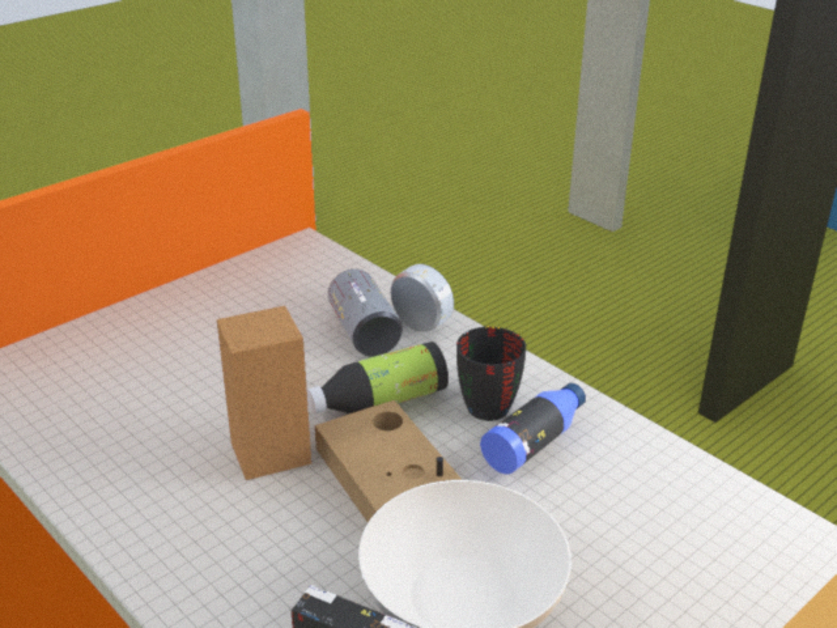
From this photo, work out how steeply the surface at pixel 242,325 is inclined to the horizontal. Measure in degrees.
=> 0
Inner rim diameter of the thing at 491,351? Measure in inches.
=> 3.0
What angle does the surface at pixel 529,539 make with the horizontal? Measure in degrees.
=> 47
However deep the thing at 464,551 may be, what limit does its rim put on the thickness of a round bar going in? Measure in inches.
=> 7.5
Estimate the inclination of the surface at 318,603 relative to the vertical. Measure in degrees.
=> 90
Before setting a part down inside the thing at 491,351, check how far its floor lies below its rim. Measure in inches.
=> 3.4
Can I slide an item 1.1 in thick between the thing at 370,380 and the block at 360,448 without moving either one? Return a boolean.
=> False
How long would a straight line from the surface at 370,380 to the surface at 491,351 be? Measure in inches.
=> 5.9
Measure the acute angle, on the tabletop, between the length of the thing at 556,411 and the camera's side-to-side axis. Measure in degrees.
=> 48
